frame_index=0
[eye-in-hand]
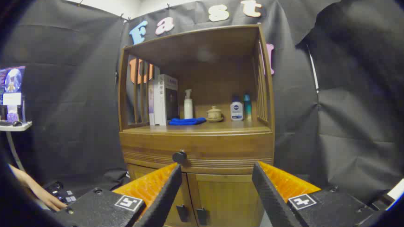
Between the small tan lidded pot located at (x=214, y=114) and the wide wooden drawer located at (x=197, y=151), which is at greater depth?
The small tan lidded pot, I'd say.
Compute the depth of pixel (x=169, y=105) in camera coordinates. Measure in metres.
0.717 m or so.
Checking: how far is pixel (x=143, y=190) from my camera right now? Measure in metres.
That's 0.092 m.
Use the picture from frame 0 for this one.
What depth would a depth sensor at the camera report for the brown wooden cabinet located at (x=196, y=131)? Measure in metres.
I'd estimate 0.471 m.
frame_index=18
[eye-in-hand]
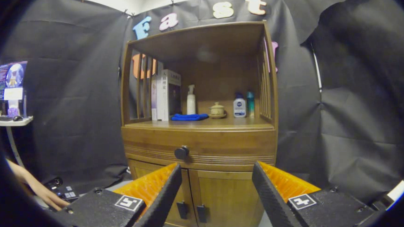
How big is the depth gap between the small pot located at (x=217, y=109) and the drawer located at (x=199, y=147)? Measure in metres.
Something like 0.265 m.
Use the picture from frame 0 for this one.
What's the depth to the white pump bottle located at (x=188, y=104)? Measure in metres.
0.771 m from the camera.
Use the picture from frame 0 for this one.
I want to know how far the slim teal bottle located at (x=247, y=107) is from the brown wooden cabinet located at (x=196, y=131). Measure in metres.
I'd say 0.371 m.
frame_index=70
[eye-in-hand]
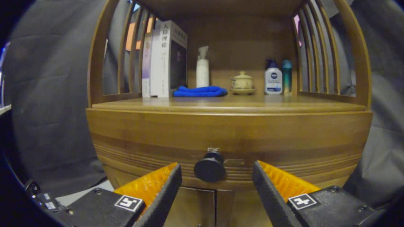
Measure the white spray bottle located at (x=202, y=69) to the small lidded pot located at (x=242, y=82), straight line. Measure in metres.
0.145 m
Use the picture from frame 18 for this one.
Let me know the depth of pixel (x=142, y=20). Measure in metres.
1.237 m or so.
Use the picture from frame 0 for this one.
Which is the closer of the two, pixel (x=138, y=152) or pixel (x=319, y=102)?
pixel (x=138, y=152)
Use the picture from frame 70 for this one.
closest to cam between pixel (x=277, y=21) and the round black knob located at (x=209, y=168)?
the round black knob located at (x=209, y=168)
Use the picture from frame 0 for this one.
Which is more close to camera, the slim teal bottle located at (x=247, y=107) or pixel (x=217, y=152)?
Pixel (x=217, y=152) is nearer the lens.
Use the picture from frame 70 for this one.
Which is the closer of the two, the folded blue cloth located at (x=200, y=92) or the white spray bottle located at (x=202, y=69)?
The folded blue cloth is nearer.
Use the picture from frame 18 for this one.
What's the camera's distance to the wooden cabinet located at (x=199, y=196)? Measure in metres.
The depth is 0.461 m.
